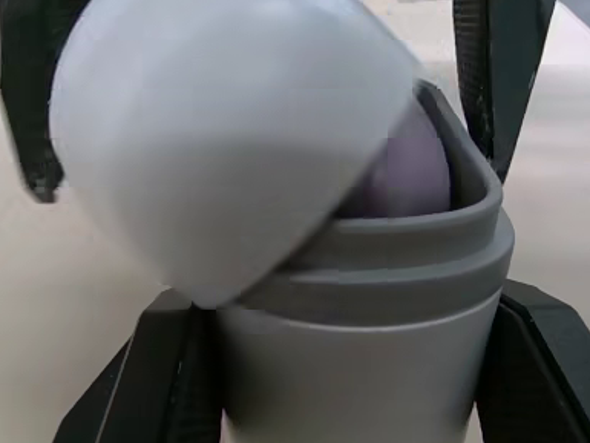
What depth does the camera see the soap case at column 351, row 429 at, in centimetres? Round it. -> 8
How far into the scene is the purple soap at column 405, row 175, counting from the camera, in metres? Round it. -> 0.07
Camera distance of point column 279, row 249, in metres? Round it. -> 0.07
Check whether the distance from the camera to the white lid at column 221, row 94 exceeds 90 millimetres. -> No
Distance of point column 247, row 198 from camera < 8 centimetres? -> Yes
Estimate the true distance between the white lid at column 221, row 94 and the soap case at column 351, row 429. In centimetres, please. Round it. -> 5
